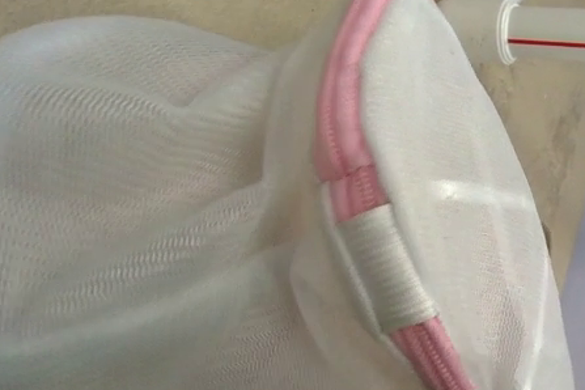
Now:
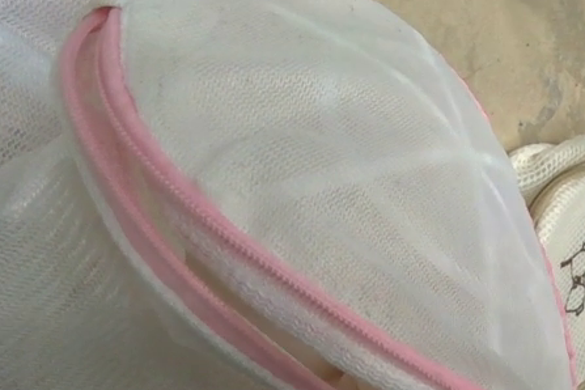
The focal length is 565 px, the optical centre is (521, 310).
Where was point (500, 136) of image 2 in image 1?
hidden
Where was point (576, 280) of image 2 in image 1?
hidden
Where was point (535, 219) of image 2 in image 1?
hidden
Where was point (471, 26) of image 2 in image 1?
hidden
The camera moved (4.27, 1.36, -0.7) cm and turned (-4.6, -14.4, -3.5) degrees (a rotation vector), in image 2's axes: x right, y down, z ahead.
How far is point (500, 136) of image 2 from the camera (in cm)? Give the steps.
Same point in image 1: hidden, so can't triangulate
Depth ≈ 35.0 cm
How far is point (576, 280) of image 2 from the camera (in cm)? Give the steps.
Same point in image 1: hidden, so can't triangulate
Depth ≈ 40.8 cm
